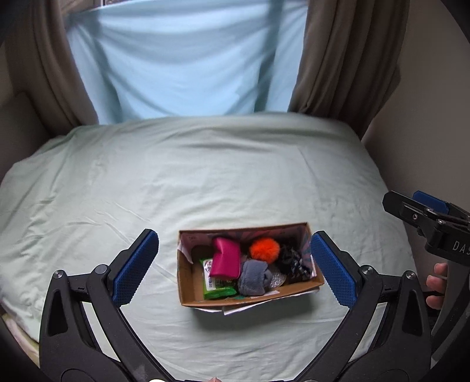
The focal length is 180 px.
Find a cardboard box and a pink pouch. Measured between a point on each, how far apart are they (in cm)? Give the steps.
Cardboard box: pixel (188, 282), depth ≈ 34.8 cm
Pink pouch: pixel (225, 262), depth ≈ 35.3 cm
Difference across the image ≈ 9.9 cm
Depth difference = 35.3 − 34.8 = 0.5 cm
Total distance = √(difference across the image² + depth difference²) = √(9.9² + 0.5²) = 9.9 cm
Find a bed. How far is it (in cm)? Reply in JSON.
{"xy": [147, 182], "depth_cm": 54.5}
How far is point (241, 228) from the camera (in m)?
0.38
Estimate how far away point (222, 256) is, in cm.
35.8
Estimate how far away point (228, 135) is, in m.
0.68
